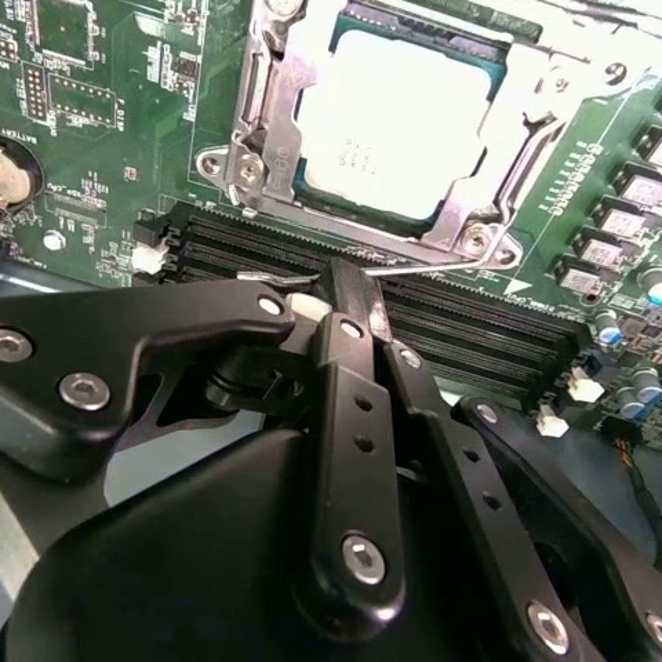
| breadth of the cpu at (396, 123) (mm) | 48 |
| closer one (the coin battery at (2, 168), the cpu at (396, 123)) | cpu |
